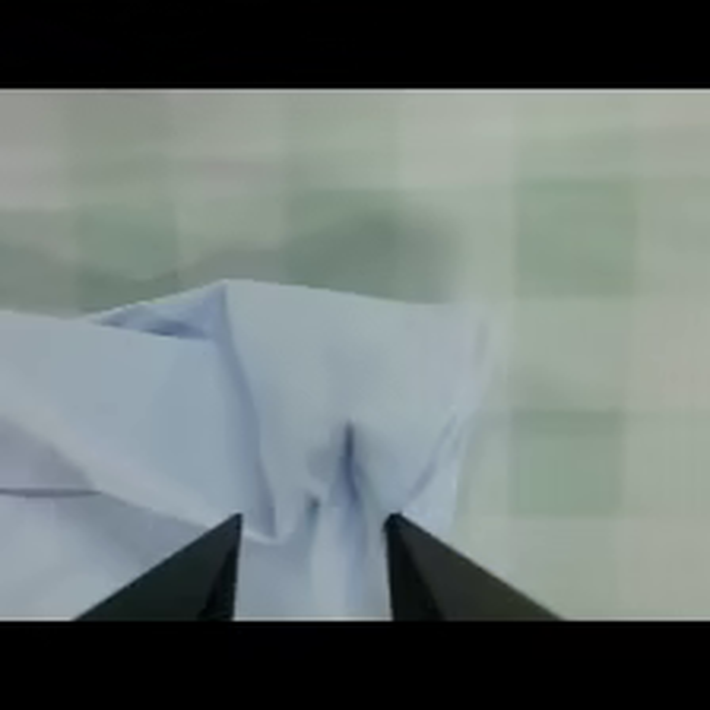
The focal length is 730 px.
point (x=122, y=375) observed depth (inches): 10
point (x=305, y=245) depth from viewpoint (inches): 10
sensor-to-point (x=353, y=451) distance (inches): 10
spatial distance point (x=83, y=458) to point (x=353, y=451) (inches): 4
real distance point (x=597, y=483) to point (x=122, y=375) (inches): 7
d(point (x=80, y=223), point (x=464, y=553)) (inches): 7
camera depth of point (x=83, y=458) (inches): 10
